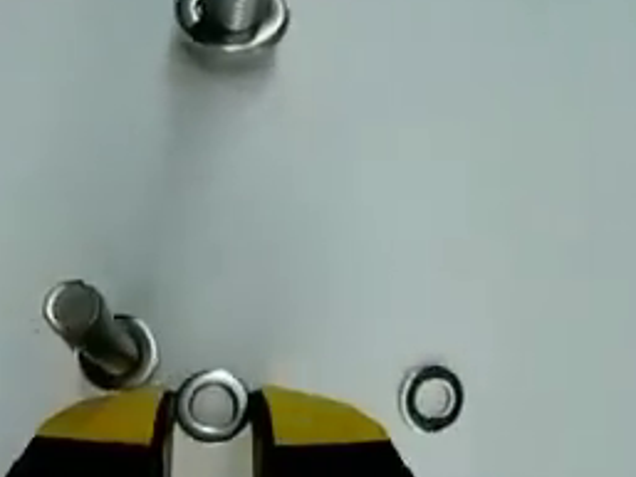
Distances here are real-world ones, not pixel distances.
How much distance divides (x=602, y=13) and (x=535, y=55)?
0.077 meters

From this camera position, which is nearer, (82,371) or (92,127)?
(82,371)

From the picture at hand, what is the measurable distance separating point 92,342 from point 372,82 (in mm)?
136

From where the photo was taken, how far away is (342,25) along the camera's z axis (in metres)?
0.188

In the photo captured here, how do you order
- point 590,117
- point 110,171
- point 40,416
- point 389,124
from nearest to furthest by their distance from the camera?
1. point 40,416
2. point 110,171
3. point 389,124
4. point 590,117

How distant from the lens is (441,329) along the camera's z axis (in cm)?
15.3

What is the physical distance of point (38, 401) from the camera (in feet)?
0.392

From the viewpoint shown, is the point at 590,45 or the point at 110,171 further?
the point at 590,45

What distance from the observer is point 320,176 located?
162mm

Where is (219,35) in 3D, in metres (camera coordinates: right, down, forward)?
(-0.029, -0.063, 0.152)

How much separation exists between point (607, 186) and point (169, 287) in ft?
0.556

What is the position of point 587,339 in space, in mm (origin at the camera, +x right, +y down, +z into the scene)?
(95, 37, 163)

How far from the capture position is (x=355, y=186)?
0.537 ft

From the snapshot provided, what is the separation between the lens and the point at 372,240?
158 millimetres

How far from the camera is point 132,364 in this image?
0.386 ft

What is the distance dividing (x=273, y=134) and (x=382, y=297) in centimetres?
6.1

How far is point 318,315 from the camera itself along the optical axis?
146 mm

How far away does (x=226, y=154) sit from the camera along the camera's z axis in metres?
0.158

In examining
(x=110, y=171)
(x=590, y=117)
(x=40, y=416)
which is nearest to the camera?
(x=40, y=416)

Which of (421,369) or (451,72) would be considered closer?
(421,369)

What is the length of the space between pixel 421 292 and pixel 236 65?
9.6cm

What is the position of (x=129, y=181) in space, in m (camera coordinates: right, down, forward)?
(-0.055, -0.016, 0.147)

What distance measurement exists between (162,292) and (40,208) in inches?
1.75
